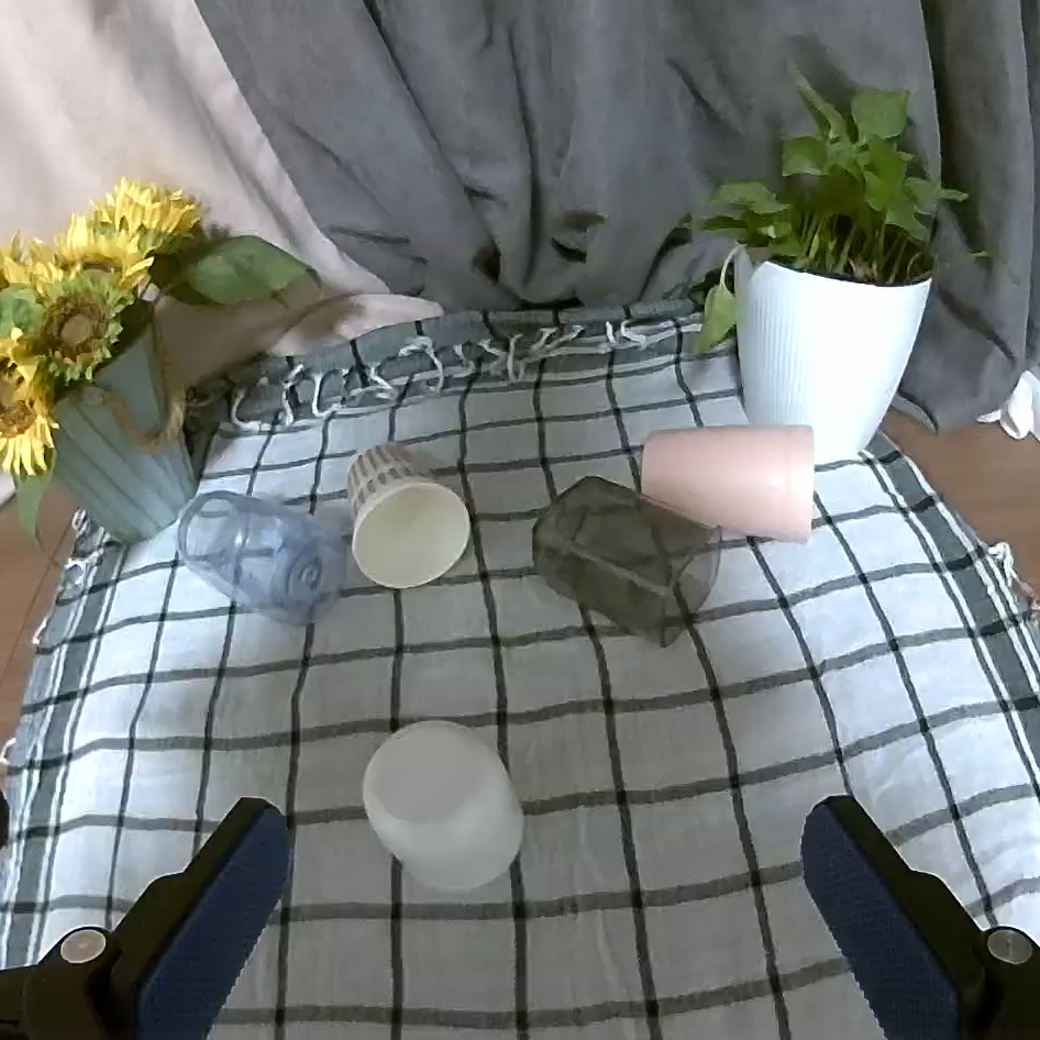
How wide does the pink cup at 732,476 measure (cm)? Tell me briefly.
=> Somewhere near 6.4 cm.
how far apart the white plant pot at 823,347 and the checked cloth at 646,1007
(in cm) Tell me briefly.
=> roughly 39.4 cm
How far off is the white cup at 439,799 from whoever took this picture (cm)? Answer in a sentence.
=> That's 27.2 cm.
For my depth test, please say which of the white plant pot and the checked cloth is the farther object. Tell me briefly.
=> Looks like the white plant pot.
